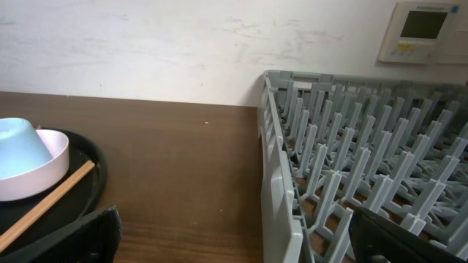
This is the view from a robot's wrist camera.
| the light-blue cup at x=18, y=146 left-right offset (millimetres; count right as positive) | -269 |
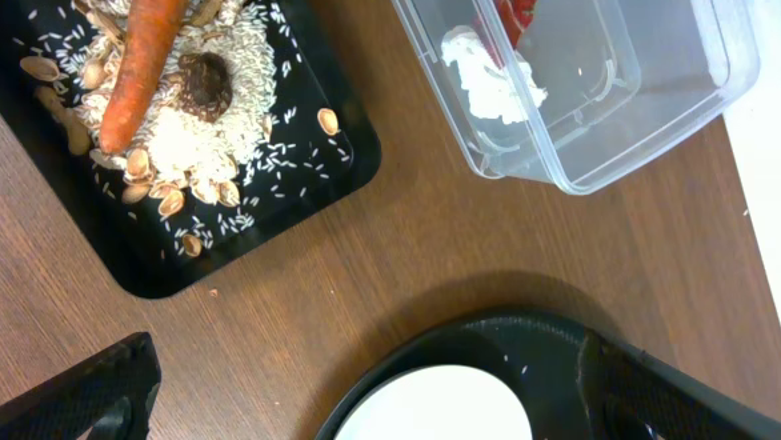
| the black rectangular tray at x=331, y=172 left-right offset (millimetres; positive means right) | -30 |
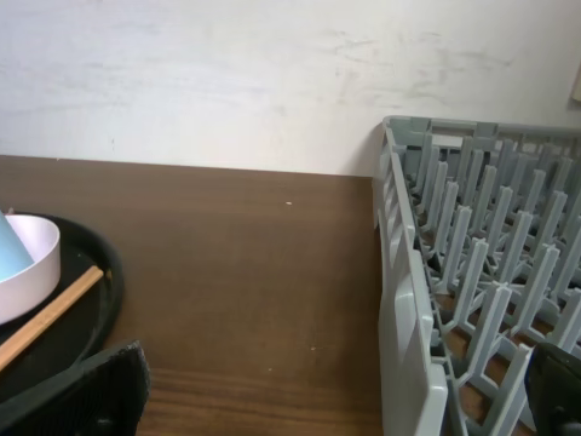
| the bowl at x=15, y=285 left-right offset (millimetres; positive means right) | -250 |
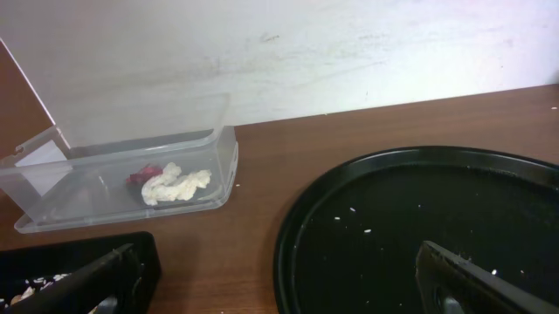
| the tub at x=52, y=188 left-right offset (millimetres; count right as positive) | -305 |
